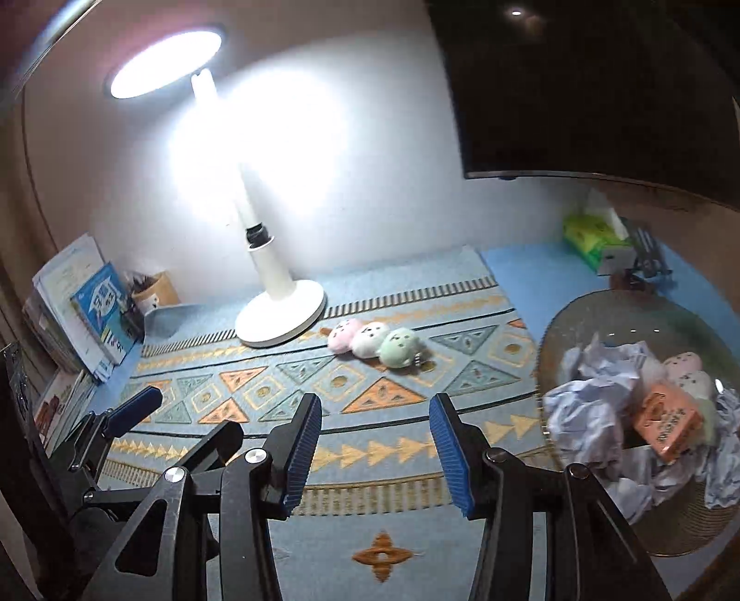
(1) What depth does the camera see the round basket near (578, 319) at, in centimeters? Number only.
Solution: 23.8
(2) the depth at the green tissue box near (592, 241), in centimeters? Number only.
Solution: 35.0
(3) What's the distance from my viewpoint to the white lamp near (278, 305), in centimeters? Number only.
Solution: 45.0
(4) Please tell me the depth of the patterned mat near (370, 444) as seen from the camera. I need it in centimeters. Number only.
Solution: 24.8
